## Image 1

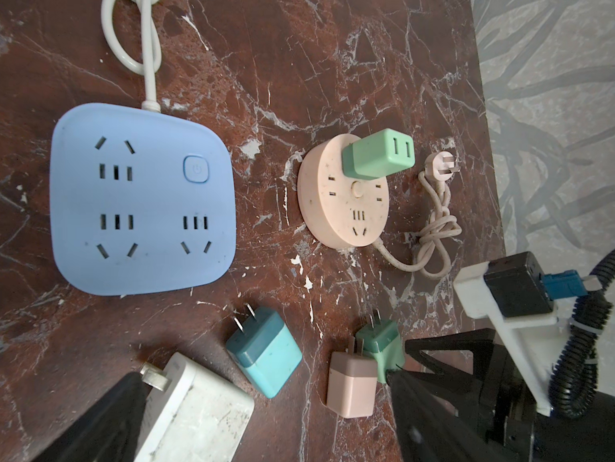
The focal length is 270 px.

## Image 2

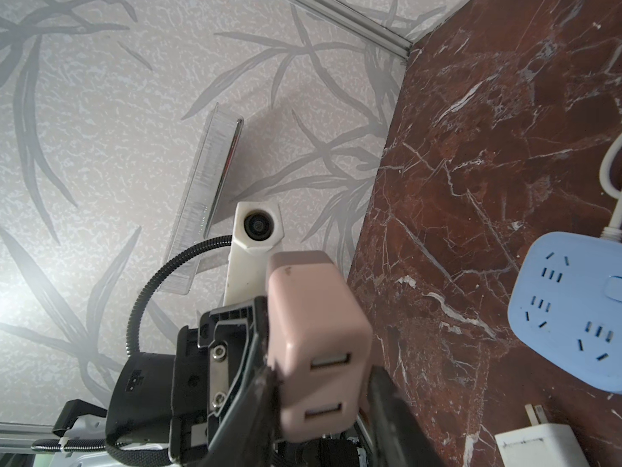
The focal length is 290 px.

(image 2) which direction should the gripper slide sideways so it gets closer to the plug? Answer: right
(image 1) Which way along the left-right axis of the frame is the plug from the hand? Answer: left
